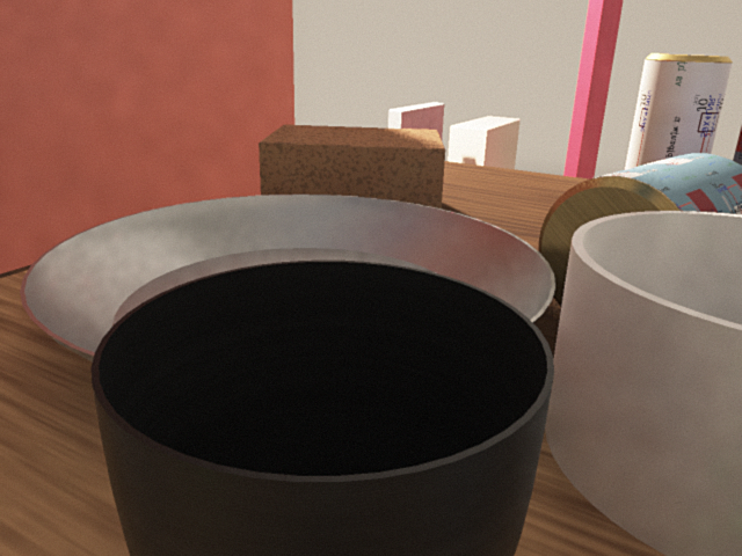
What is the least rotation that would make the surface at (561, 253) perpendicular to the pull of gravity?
90°
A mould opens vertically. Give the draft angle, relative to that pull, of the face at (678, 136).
0°
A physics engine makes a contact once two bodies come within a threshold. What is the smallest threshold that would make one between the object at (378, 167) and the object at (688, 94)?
7.0 in
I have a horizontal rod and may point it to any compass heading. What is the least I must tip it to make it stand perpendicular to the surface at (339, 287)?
0°
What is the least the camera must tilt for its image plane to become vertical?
21°
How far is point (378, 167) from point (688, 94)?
10.6 in
